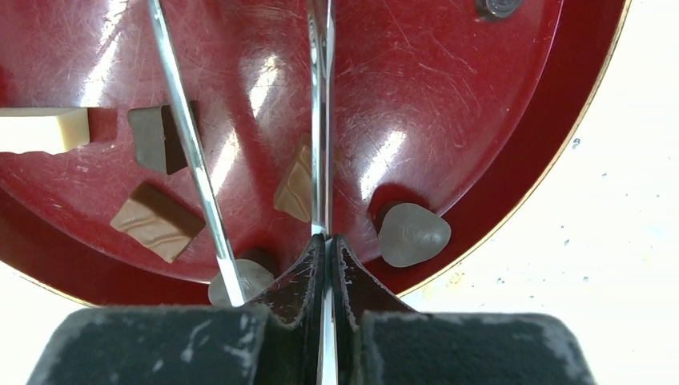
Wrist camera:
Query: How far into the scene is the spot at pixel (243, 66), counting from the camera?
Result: About 0.149 m.
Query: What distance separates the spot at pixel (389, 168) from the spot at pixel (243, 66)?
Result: Somewhere around 0.081 m.
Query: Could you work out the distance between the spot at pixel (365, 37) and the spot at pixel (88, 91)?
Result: Estimated: 0.122 m.
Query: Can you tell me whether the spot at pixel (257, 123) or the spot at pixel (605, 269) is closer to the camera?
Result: The spot at pixel (257, 123), by the look of it.
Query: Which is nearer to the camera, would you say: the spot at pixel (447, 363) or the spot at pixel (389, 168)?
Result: The spot at pixel (447, 363), it seems.
